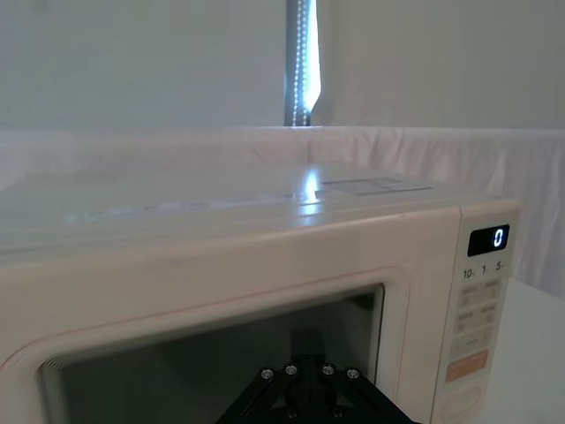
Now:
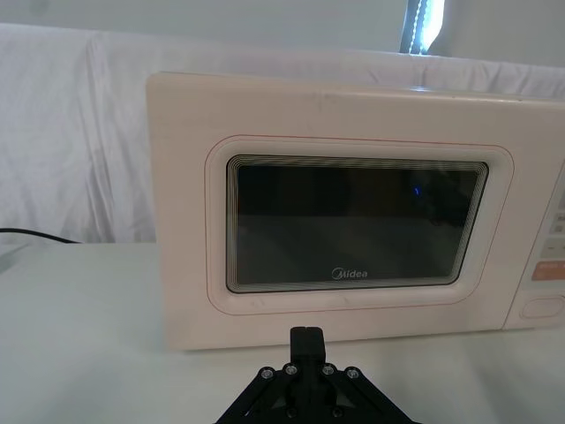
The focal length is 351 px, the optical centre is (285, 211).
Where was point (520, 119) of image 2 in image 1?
[406, 234]
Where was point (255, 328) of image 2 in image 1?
out of view
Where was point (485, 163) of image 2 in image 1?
[380, 283]
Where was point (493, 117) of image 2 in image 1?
[379, 238]
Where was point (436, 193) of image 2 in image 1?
[333, 326]
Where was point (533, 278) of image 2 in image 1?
[447, 380]
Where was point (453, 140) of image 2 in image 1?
[341, 271]
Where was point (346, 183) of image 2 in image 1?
[221, 345]
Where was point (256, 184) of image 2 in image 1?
[92, 381]
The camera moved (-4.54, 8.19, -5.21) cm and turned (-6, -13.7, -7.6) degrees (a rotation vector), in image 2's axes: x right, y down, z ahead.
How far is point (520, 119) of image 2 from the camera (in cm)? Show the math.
In image 1: (406, 234)
Lens distortion: small
With the camera's turn undone = (406, 234) rotated by (6, 13.7, 7.6) degrees = (507, 221)
Shift in y = 221 - 119 = 102 px
Pixels from centre = 221 - 211 = 10 px
Depth = (focal length * move down - pixels from centre * move ahead) / shift = (351 * 8.19 - 10 * (-5.21)) / 102 = (2874.69 - (-52.1)) / 102 = 2926.79 / 102 = 28.7 cm
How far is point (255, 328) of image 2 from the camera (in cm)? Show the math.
In image 1: out of view, so can't triangulate
Estimated depth: about 32.4 cm
